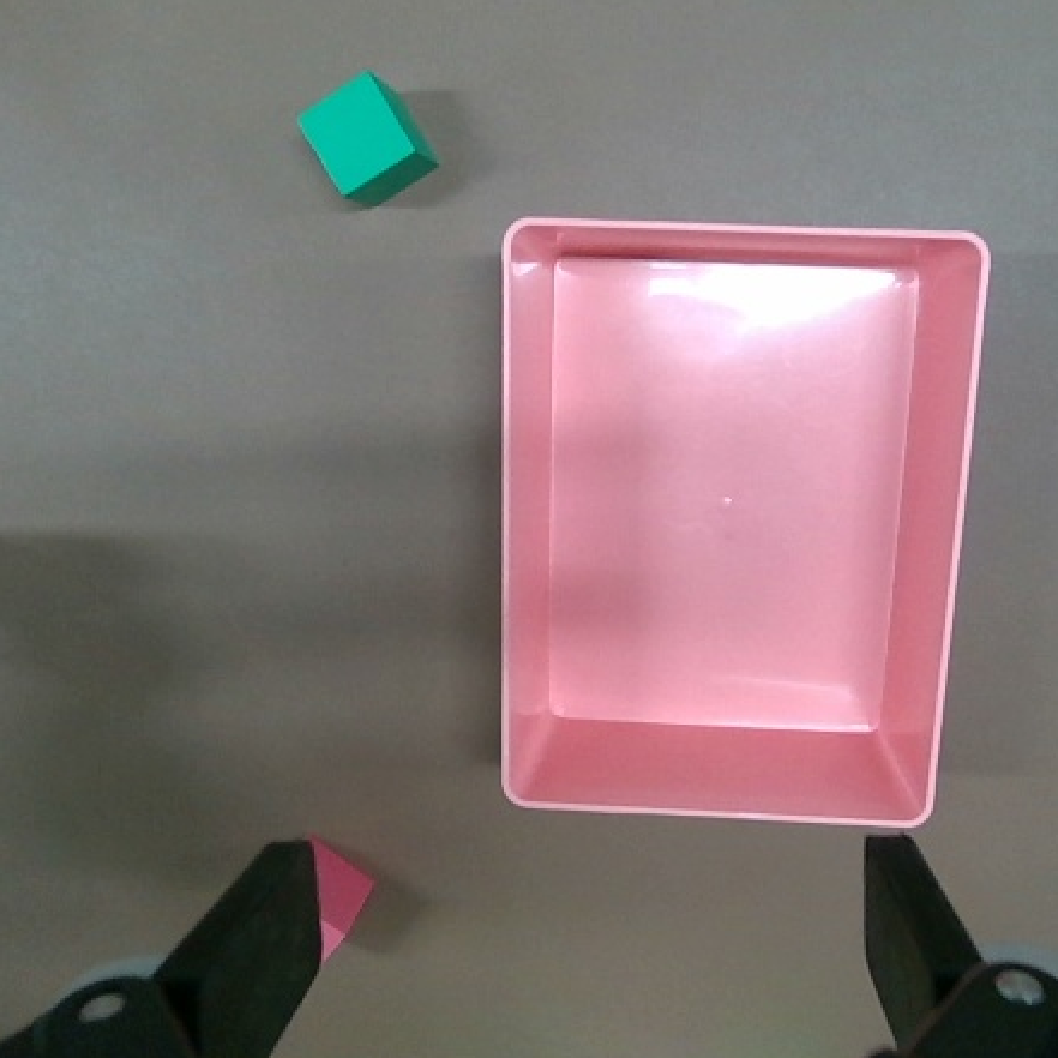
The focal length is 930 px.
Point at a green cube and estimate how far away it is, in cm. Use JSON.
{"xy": [363, 135], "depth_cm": 50.5}
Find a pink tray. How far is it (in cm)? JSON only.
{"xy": [740, 401], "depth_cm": 57.1}
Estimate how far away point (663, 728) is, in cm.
61.2
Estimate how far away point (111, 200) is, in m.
0.56
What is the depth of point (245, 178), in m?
0.56
